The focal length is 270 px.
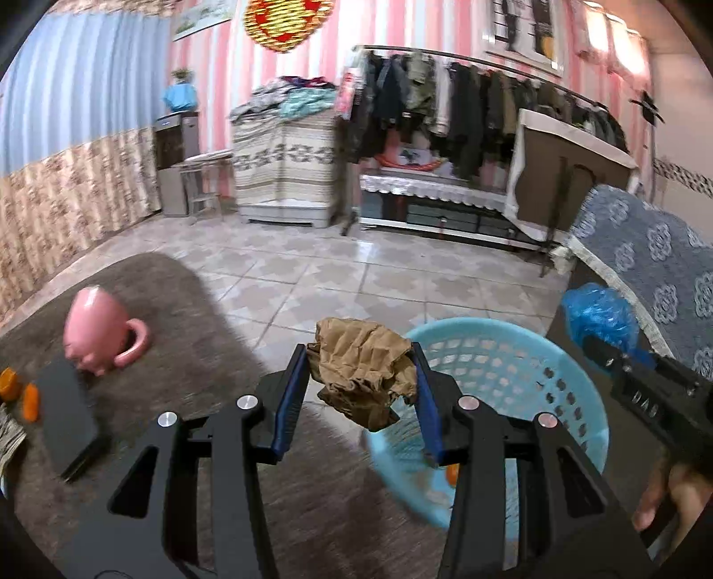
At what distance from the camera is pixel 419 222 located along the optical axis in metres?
1.843

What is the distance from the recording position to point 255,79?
177.2cm

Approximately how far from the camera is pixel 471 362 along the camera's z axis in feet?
1.039

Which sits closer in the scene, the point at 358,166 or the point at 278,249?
the point at 278,249

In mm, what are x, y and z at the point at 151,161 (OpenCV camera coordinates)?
(-2024, -1202, 1965)

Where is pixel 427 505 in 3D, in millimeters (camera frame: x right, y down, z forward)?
(45, 139, 126)

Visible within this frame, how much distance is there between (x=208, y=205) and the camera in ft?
7.415

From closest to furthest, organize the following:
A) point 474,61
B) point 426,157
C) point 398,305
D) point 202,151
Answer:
point 398,305, point 474,61, point 426,157, point 202,151

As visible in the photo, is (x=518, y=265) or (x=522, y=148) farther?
(x=518, y=265)

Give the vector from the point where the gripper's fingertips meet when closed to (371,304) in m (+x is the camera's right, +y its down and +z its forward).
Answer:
(0.066, 0.056, 1.038)

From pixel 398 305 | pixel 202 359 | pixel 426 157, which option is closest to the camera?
pixel 202 359

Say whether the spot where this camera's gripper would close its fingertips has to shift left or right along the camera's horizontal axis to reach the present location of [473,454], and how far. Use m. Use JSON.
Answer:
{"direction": "right", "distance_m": 0.029}

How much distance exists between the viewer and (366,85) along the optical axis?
1.333 m

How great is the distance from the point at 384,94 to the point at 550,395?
167.3 centimetres

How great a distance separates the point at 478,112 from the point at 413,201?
761 millimetres

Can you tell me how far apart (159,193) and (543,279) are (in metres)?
3.378

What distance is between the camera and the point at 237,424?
0.206 ft

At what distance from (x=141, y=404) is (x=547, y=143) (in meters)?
1.873

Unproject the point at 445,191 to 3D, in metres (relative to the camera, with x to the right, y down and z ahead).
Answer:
(0.595, -0.612, 1.704)

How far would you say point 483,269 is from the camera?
59.76 inches

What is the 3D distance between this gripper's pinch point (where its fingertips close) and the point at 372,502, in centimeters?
10.3

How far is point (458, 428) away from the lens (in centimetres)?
6.6

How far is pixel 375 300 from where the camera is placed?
3.938ft

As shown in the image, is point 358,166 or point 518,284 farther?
point 358,166

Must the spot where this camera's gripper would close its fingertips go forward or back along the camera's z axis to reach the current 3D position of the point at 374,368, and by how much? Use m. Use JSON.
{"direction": "back", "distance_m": 0.031}

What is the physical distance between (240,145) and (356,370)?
204.4 cm

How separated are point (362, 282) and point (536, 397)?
1.089 metres
